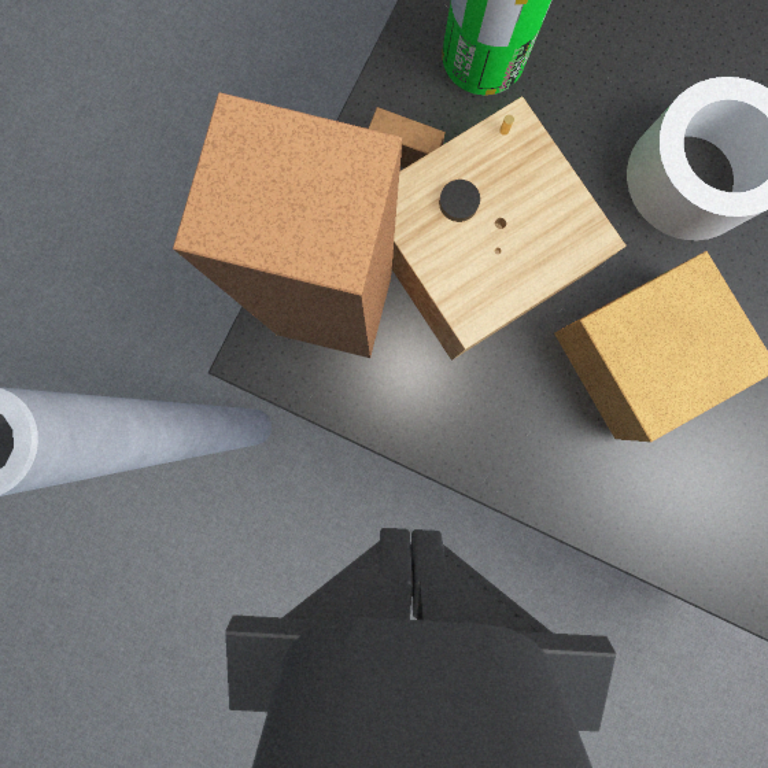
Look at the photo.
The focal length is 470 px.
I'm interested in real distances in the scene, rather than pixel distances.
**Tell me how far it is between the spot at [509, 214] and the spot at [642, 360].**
14.5 cm

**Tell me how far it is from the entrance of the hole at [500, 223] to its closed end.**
1.1 cm

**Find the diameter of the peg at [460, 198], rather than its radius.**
2.9 cm

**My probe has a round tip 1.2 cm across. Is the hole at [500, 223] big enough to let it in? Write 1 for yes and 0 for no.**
0

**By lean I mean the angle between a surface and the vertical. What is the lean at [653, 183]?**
0°

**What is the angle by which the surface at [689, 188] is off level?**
1°

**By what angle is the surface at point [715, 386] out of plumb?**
90°

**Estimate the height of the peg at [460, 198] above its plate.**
0.7 cm

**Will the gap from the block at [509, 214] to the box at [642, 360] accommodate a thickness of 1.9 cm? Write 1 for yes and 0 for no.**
1

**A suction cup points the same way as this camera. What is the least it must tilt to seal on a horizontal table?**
4°

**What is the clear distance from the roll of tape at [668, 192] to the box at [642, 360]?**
3.3 cm

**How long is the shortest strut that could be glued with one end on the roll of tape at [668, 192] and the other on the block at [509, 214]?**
6.9 cm

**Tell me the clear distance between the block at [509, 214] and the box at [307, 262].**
0.5 cm

